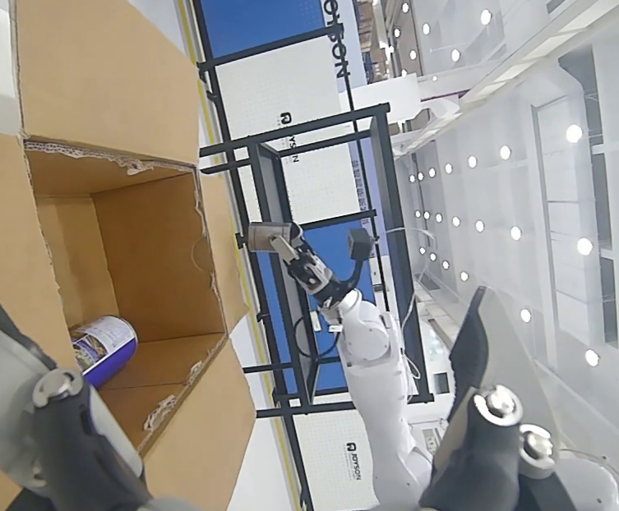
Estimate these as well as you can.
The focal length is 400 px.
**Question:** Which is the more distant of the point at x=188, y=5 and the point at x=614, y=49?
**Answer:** point at x=614, y=49

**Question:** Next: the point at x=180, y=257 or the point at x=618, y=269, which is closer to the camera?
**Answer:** point at x=180, y=257

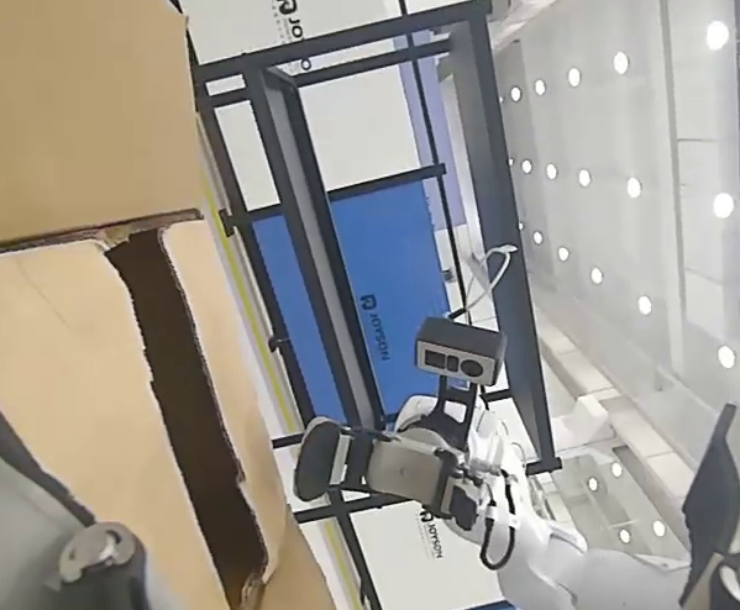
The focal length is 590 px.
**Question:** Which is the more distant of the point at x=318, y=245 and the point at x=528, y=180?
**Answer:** point at x=528, y=180

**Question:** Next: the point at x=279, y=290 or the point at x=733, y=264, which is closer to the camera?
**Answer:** point at x=279, y=290

